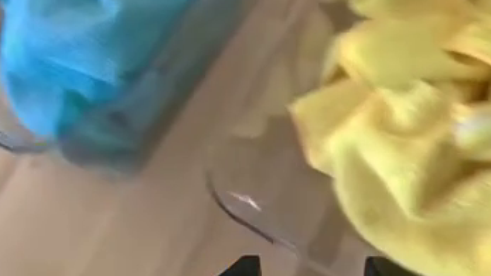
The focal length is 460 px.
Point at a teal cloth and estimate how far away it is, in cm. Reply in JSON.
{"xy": [105, 0], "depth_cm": 24.8}
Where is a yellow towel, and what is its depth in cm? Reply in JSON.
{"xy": [460, 92], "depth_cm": 24.1}
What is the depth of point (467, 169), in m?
0.255
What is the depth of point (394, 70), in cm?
24.1
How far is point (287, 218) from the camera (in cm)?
30.8
